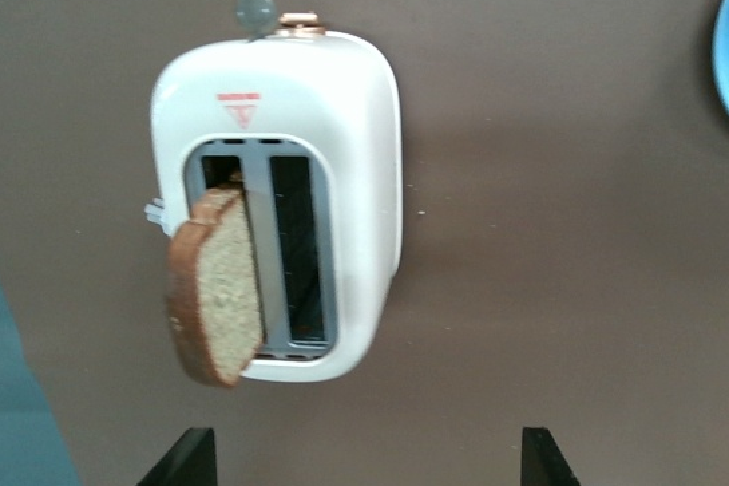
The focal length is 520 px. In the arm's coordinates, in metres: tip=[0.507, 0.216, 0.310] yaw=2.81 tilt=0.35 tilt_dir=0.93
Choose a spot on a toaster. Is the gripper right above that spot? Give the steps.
Toaster: pixel (286, 110)
Going straight down, the gripper lands at: (431, 165)
Error right in the image ≈ -0.069 m
Error up in the image ≈ 0.076 m
Image right, in the arm's axes = (cos(yaw), sin(yaw)) = (cos(2.81), sin(2.81)) = (-0.946, 0.326)
Image up, in the arm's axes = (-sin(yaw), cos(yaw)) = (-0.326, -0.946)
Move = error right × image right + error up × image up = -0.069 × (-0.946, 0.326) + 0.076 × (-0.326, -0.946) = (0.040, -0.094) m
Target = tip + move = (0.507, 0.216) + (0.040, -0.094) = (0.547, 0.122) m
Length of the move = √(0.040² + (-0.094)²) = 0.102 m
Lined up (within 0.02 m)? 0.102 ≥ 0.02, so no
